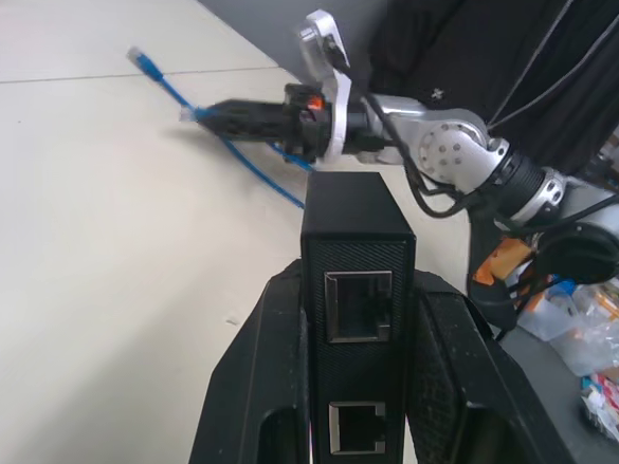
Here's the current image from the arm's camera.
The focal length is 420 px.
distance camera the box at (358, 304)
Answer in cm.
Its depth is about 7.5 cm.
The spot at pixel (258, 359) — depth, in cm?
6.3 cm from the camera.
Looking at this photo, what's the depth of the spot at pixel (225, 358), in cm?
It's 6.6 cm away.
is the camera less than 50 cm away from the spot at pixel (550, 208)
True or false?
True
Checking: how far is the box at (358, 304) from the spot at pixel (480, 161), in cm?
About 31.3 cm.
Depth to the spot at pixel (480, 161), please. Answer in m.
I'd estimate 0.348 m.
